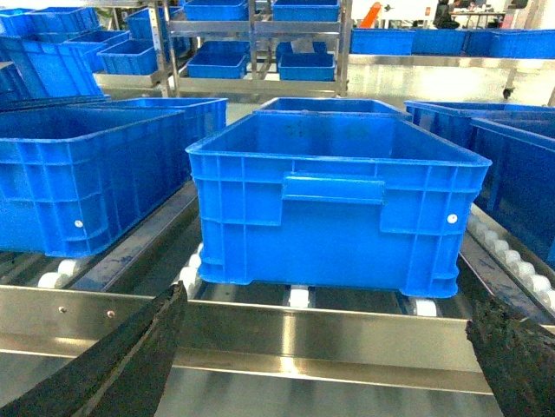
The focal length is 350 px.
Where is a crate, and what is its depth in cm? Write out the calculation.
Location: (334, 209)
Edge pixels: (196, 185), (471, 204)
Span in pixels = √((471 - 196)² + (204 - 185)²) = 276 px
True span ≈ 29.0 cm
Distance = focal length · true span / span in pixels = 350 · 29.0 / 276 = 36.8 cm
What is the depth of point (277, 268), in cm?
40.5
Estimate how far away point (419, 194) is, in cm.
35.3
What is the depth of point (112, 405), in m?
0.066
